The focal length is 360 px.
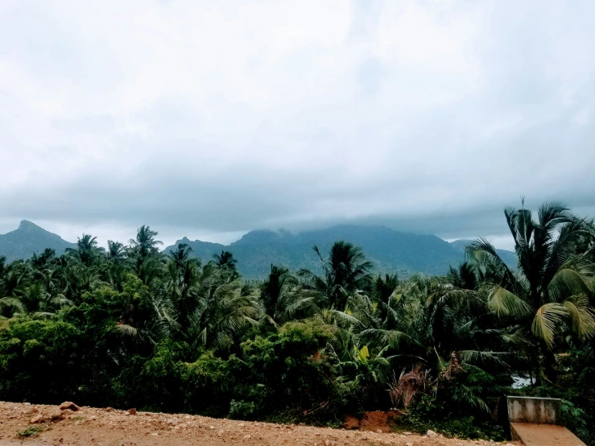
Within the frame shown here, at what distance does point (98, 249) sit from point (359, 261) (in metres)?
43.3

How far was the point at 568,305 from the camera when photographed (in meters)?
9.55

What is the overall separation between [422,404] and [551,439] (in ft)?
10.1

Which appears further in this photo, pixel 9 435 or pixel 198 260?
pixel 198 260

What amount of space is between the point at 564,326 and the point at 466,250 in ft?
10.8

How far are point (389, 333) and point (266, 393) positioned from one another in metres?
4.15

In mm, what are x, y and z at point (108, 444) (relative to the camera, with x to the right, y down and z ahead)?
(-3040, 3564, 5828)

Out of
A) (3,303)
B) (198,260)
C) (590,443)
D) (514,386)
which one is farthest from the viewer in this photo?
(198,260)

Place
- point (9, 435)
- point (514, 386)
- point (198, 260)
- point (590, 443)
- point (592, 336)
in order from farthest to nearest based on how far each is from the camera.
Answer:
point (198, 260) → point (514, 386) → point (592, 336) → point (590, 443) → point (9, 435)

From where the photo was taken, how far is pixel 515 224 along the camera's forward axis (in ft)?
37.0

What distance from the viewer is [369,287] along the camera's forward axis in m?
22.8

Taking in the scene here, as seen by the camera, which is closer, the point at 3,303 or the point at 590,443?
the point at 590,443

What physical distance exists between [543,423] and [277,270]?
10615 millimetres

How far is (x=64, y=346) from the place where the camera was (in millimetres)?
10953

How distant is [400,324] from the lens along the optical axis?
11.8m

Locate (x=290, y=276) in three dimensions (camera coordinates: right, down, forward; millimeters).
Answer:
(-389, 2876, 19484)

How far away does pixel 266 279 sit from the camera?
17.2m

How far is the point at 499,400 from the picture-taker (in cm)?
948

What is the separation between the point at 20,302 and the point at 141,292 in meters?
11.6

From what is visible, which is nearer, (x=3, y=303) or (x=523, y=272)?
(x=523, y=272)

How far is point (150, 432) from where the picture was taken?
6328 mm

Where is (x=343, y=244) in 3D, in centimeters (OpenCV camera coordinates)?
(295, 137, 2331)

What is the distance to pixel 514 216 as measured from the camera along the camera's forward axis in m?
11.3
